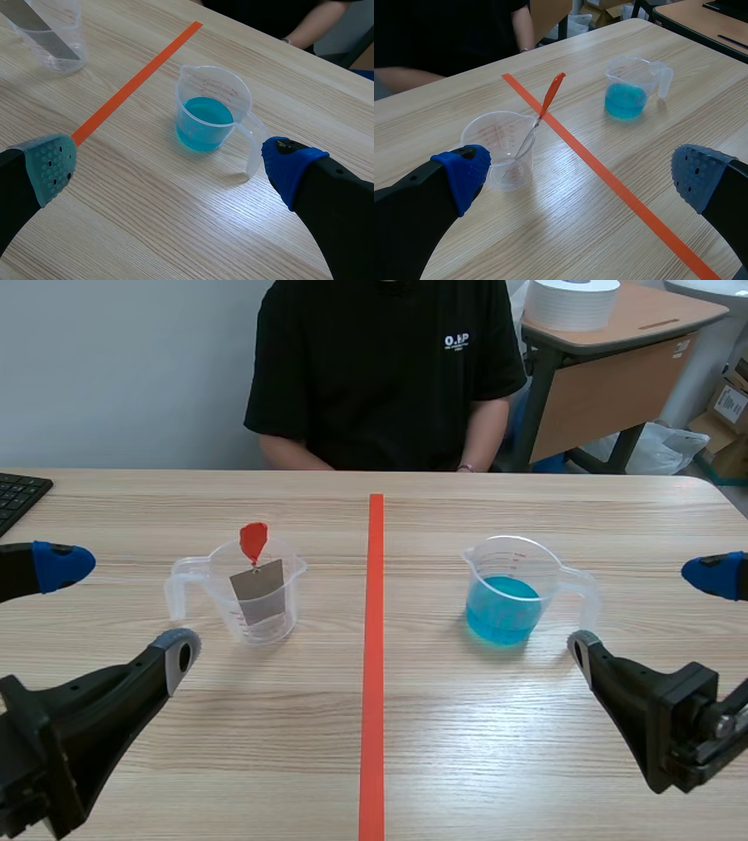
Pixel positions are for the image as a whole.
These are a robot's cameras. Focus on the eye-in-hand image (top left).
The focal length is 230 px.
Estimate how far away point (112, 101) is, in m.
0.35
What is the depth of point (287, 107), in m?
0.39
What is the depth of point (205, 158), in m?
0.32
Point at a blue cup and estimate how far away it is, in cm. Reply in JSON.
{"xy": [210, 111], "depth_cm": 33.9}
